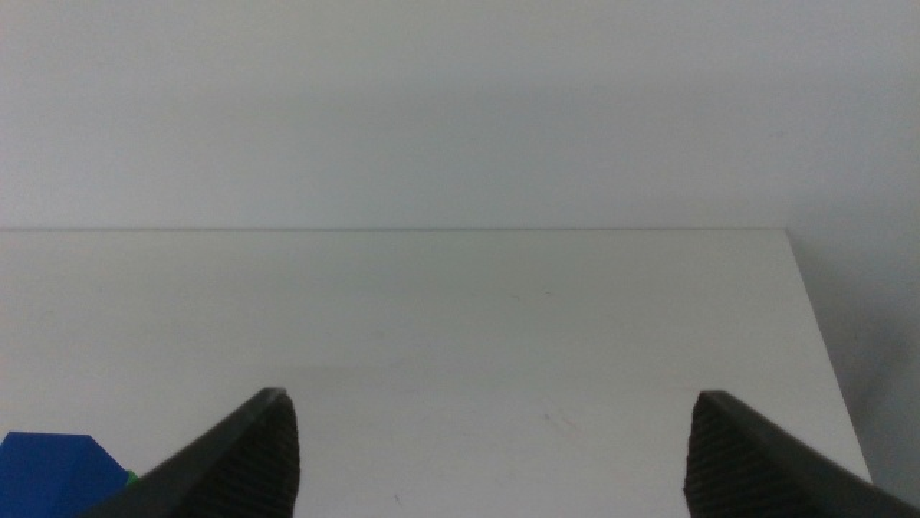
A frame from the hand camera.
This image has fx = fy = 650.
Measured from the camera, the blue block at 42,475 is 0.360 m away.
